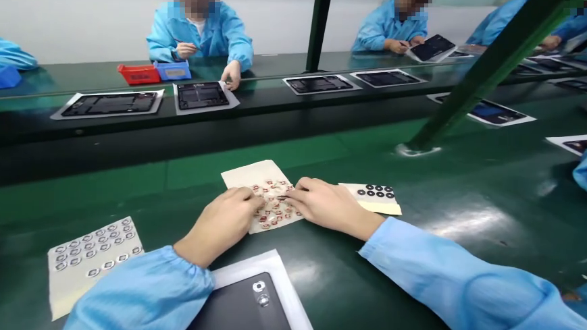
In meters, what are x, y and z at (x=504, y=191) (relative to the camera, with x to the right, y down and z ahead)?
(0.453, 0.074, 0.487)

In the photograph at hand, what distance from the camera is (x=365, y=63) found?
1.233 m

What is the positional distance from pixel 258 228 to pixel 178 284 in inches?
6.35

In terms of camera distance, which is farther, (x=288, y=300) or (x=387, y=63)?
(x=387, y=63)

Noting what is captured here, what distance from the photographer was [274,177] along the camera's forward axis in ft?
1.509

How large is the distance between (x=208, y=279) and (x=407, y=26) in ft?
5.940

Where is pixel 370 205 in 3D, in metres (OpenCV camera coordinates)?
(0.145, 0.101, 0.422)

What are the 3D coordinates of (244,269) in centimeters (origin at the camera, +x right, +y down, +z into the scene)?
(-7.0, 19.6, 31.8)

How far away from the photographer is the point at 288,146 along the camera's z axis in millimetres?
556

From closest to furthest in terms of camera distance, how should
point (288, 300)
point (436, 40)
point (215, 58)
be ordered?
point (288, 300), point (215, 58), point (436, 40)

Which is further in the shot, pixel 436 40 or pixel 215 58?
pixel 436 40

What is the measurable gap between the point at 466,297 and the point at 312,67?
1.024 meters

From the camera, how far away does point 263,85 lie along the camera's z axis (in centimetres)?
104.3

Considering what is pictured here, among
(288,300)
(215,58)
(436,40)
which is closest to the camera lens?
(288,300)

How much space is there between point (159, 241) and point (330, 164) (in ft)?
1.241

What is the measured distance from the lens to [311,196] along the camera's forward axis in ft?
1.126

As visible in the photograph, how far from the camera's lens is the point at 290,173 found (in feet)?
1.555

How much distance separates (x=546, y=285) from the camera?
0.892 ft

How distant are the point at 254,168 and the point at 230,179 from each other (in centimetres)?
6.0

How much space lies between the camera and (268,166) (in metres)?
0.485

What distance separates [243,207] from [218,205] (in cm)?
3.8

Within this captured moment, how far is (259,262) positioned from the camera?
0.328 meters
